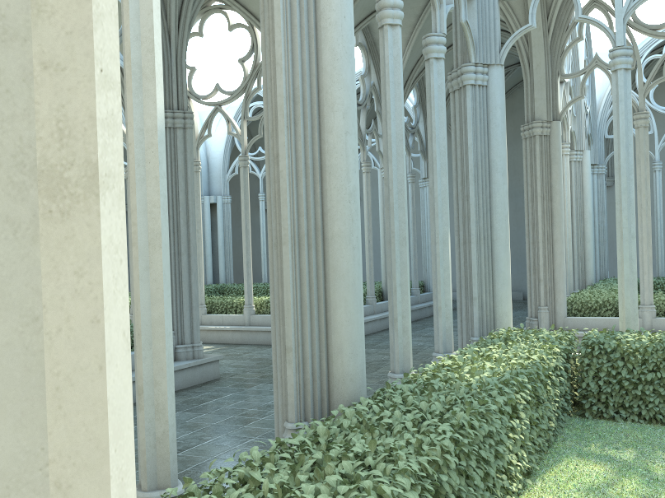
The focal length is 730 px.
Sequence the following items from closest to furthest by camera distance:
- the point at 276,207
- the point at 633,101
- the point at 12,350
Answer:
the point at 12,350 < the point at 276,207 < the point at 633,101

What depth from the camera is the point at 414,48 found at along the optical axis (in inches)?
723

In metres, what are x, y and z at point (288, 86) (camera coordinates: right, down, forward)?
(-0.28, -1.02, 4.62)

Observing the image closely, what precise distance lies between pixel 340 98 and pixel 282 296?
1.33m

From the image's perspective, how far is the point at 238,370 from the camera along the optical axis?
12.0 metres

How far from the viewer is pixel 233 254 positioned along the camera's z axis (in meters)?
31.0

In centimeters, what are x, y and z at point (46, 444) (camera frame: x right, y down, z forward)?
(-26, 18, 65)

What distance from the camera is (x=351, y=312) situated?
4.69 meters

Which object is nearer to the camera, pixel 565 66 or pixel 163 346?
pixel 163 346

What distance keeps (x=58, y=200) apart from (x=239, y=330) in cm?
1513

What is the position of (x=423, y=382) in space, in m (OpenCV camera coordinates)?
(0.64, 0.94, 5.14)

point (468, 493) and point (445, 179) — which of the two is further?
point (445, 179)

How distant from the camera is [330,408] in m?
4.71

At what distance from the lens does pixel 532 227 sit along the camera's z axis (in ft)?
43.2

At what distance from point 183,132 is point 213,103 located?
554 centimetres

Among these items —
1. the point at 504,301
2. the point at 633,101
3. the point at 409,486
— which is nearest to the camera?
the point at 409,486

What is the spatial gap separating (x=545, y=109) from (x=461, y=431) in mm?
10006

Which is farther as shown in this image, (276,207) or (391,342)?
(391,342)

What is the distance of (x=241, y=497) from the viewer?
3087 mm

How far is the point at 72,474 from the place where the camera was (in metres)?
0.65

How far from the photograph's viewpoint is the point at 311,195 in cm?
467

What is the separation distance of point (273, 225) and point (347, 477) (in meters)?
1.88

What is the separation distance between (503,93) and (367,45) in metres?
9.95
